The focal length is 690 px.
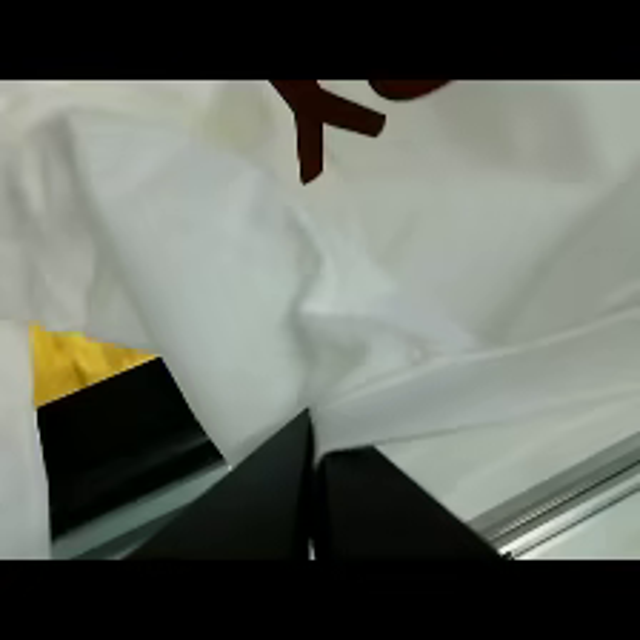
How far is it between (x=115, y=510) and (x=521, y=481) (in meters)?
0.244

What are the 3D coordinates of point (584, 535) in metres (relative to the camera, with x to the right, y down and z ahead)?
(0.190, 0.137, 0.457)

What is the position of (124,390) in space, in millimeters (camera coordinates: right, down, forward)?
(-88, 30, 347)

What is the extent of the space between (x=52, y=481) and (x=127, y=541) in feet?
0.176

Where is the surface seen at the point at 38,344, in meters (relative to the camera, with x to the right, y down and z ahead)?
(-0.123, 0.006, 0.325)

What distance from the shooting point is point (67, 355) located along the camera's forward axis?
1.086 feet

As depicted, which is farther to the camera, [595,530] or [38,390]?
[595,530]

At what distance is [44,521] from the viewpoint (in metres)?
0.347

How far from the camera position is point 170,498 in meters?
0.367

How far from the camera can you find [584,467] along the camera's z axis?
439mm

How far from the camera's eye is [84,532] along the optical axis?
360 mm

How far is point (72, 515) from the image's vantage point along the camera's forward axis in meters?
0.356

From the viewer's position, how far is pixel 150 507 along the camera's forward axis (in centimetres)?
36.5

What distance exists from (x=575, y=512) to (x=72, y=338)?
33.3cm

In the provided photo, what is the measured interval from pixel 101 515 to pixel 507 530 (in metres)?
0.249

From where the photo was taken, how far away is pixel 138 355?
342 mm

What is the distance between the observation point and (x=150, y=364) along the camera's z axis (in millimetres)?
348

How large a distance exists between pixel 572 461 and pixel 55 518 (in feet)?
1.018

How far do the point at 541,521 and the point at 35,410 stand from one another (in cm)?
31.6

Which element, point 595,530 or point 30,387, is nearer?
point 30,387
